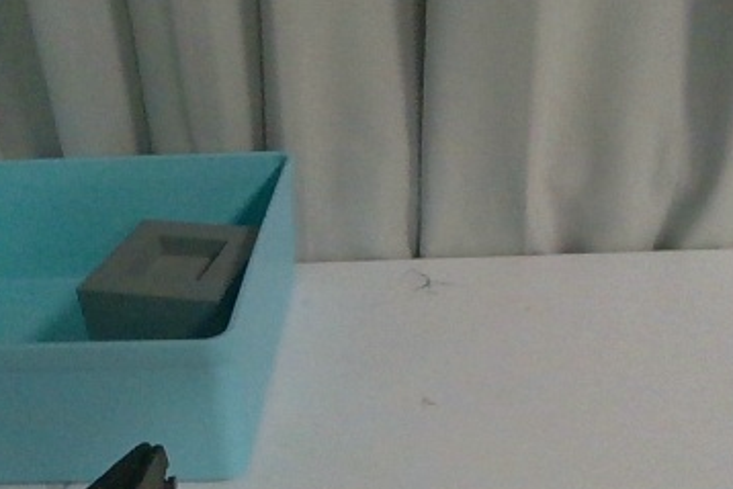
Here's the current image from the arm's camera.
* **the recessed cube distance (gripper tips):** 15.9 inches
